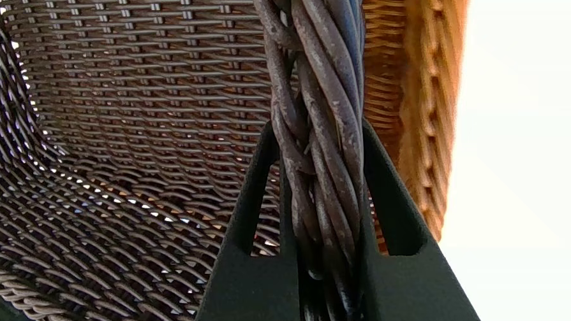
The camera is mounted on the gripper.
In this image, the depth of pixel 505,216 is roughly 29.8cm.
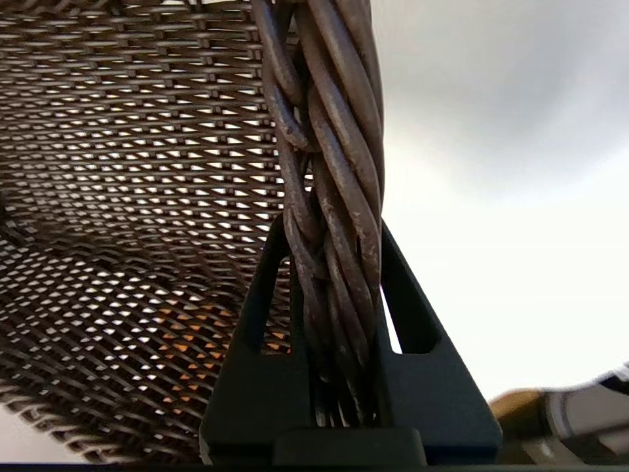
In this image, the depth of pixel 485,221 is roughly 33.5cm.
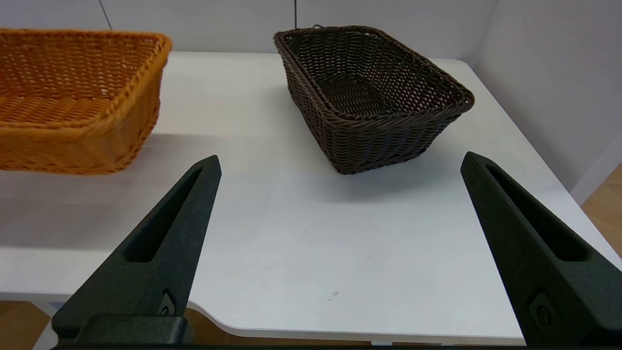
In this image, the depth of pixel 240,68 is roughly 66.5cm.
